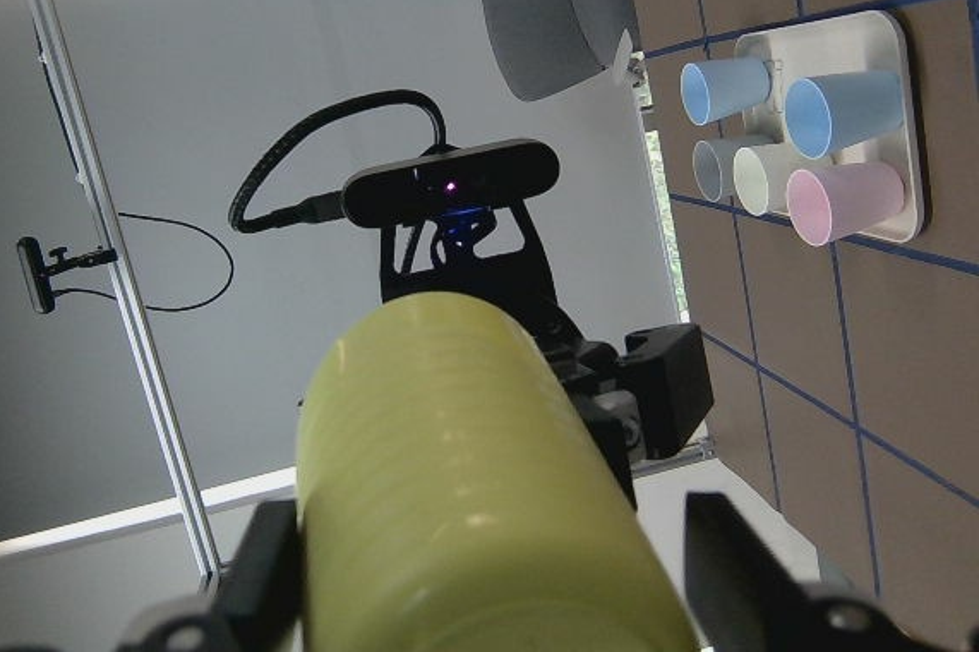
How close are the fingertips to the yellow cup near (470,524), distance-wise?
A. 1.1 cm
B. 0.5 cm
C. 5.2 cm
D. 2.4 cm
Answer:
C
